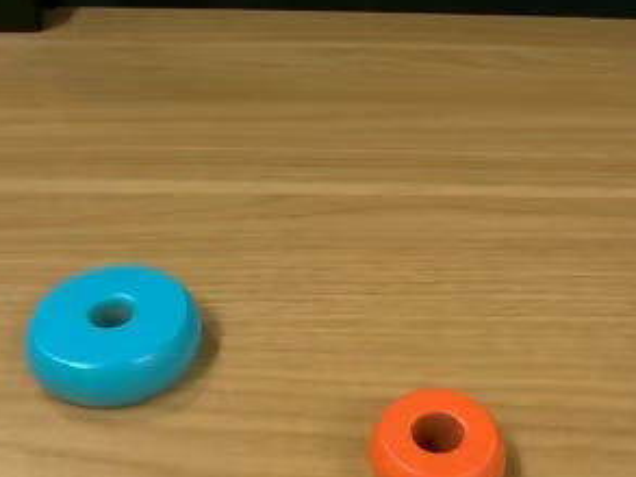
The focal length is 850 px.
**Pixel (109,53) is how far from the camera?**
548 mm

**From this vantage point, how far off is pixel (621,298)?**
348 mm

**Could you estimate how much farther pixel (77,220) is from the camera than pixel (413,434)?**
131 mm

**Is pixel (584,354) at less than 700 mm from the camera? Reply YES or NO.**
YES

